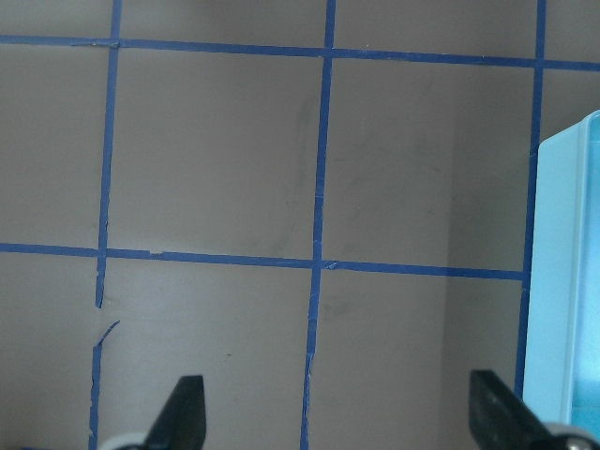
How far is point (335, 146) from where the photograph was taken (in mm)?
491

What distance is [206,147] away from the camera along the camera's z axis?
49.4cm

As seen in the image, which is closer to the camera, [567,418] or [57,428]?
[567,418]

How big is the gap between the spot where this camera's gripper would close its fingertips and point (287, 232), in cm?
33.9

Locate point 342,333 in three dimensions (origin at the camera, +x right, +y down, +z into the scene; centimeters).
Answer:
(4.6, 12.3, 49.4)

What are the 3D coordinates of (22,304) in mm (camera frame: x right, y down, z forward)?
(-323, 91, 500)

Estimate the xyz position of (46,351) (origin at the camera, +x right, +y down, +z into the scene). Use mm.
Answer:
(-295, 145, 501)

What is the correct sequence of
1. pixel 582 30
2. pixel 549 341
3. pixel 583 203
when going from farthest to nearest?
pixel 582 30, pixel 549 341, pixel 583 203

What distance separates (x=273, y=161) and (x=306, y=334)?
0.199 meters

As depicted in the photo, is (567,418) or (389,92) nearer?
(567,418)

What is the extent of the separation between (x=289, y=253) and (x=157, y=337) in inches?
7.03

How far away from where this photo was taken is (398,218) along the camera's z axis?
49.1 cm

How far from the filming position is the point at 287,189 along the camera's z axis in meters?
0.493

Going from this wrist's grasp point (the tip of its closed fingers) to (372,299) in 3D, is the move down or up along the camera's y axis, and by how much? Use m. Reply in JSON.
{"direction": "down", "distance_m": 0.027}

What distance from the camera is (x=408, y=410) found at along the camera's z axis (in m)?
0.495

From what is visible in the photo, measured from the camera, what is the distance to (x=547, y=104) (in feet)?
1.596

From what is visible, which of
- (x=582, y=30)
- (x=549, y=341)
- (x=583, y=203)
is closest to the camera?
(x=583, y=203)

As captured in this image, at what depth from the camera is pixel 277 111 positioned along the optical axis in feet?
1.613

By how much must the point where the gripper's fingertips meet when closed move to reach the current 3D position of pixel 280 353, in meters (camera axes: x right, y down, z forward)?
(-0.036, 0.089, 0.336)

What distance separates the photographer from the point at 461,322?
492 mm

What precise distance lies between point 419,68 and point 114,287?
1.392 feet

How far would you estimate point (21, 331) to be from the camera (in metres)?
0.501

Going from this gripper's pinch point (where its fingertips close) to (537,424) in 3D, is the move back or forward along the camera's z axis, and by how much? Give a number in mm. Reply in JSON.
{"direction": "back", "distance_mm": 49}

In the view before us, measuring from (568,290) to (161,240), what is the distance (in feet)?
1.378

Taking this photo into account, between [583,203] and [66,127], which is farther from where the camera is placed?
[66,127]

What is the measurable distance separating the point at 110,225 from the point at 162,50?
0.208 metres

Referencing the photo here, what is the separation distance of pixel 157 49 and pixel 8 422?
465mm
